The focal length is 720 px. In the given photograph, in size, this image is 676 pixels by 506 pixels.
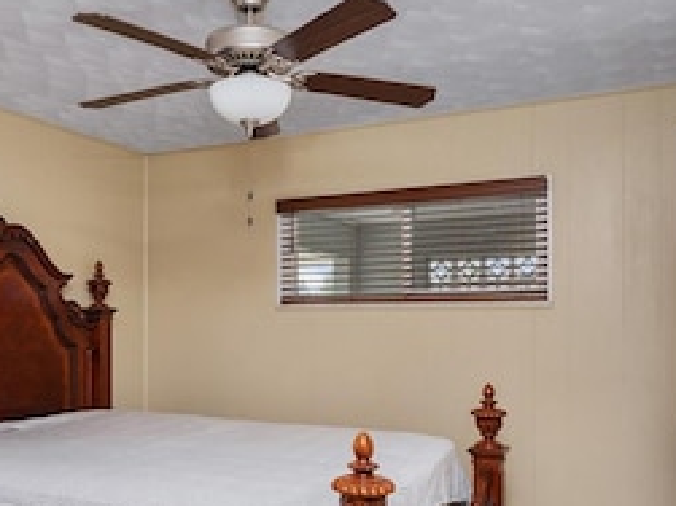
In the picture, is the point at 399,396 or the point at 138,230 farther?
the point at 138,230

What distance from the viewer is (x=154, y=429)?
3.33m

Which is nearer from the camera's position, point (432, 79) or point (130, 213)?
point (432, 79)

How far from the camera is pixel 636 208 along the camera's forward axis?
11.8ft

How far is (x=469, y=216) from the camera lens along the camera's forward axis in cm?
395

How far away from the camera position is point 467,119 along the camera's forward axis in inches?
156

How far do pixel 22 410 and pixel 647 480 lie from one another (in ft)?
10.4

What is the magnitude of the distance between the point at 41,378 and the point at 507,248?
8.53 feet

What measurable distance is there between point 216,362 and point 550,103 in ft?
7.92

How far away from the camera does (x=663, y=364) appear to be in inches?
137

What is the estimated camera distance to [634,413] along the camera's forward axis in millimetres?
3525

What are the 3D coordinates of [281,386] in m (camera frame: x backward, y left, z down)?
(-4.28, 0.35, 0.82)

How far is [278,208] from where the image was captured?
4.37 meters

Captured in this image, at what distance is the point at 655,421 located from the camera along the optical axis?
11.4 feet

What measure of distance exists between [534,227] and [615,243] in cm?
39

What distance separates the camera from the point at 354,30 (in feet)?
6.49

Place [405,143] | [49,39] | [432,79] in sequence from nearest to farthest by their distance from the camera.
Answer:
[49,39]
[432,79]
[405,143]

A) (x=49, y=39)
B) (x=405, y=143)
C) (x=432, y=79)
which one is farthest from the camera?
(x=405, y=143)

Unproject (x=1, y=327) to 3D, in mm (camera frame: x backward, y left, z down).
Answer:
(-3572, 1750, 392)

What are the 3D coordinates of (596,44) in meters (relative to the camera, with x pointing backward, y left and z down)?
(-3.10, -1.03, -0.82)

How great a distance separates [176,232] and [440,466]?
2.59 metres

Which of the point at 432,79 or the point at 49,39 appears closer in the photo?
the point at 49,39

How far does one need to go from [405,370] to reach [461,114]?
1399mm
